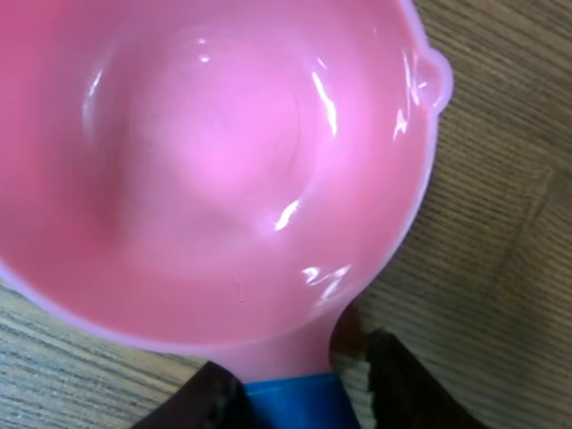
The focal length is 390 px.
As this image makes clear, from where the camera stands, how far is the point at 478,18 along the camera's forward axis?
0.324 feet

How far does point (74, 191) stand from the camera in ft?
0.301

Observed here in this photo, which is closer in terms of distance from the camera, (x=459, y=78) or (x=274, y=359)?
(x=274, y=359)

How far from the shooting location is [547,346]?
4.09 inches

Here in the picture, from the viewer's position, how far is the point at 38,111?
0.296ft

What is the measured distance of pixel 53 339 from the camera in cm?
9.7

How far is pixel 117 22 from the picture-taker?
9.1cm

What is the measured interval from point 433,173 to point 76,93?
0.088m

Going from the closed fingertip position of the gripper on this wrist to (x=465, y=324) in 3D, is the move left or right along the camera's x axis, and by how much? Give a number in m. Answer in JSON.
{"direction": "right", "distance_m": 0.042}

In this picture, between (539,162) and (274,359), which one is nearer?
(274,359)

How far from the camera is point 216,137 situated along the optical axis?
9.3cm

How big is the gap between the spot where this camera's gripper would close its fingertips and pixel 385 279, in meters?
0.026

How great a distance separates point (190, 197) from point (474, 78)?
0.080 m

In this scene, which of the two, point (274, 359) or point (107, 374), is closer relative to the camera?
point (274, 359)

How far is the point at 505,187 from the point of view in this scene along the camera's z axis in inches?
3.97

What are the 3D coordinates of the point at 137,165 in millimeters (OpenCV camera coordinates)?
(-34, -11, 93)

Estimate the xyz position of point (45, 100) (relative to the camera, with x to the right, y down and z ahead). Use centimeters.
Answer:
(-5.3, -2.5, 9.1)

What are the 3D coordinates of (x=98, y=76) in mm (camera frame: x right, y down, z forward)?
(-43, -31, 92)

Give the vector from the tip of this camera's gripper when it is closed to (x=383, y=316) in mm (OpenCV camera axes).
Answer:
(18, -7, 6)

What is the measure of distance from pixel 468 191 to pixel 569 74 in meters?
0.044

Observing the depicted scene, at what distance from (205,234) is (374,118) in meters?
0.048

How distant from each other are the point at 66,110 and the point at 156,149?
22 millimetres

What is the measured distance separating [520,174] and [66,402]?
0.131 metres

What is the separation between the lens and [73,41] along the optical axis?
0.090 meters
